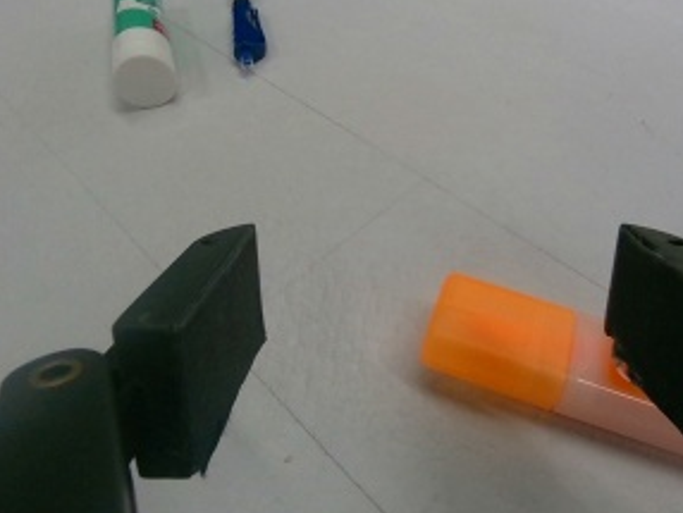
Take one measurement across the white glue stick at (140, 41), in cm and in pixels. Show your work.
Real size ≈ 2.3 cm
Opposite edges: (112, 45), (166, 38)
Size in the image = √((166 - 112)² + (45 - 38)²) = 54 px
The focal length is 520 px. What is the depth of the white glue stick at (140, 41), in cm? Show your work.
Depth = focal length × real size / size in the image = 520 × 2.3 / 54 = 22.1 cm
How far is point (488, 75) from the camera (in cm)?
24.4
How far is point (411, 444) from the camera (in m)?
0.133
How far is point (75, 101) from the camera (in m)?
0.237
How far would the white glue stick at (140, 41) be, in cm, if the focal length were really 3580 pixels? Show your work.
Depth = focal length × real size / size in the image = 3580 × 2.3 / 54 = 152.5 cm
